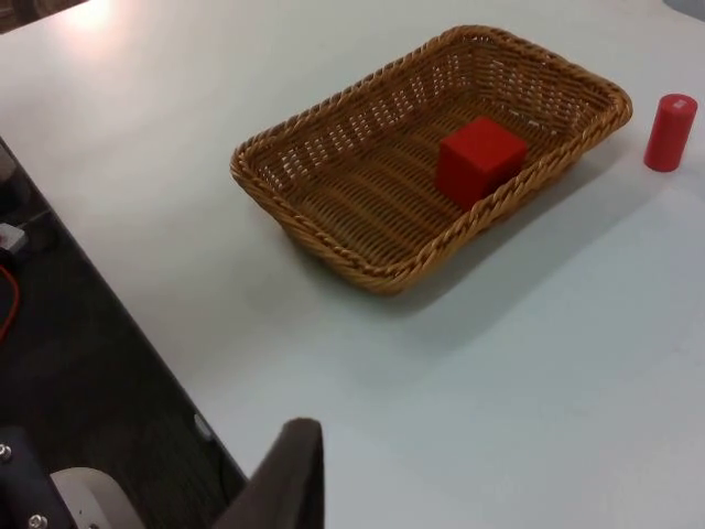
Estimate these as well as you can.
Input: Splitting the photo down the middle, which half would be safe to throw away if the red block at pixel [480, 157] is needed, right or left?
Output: left
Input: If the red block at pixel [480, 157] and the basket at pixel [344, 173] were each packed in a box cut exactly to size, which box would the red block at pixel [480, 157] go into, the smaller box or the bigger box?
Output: the smaller box
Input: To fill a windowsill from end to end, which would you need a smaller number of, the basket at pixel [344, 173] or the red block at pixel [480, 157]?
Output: the basket
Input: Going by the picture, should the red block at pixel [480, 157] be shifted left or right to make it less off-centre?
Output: left
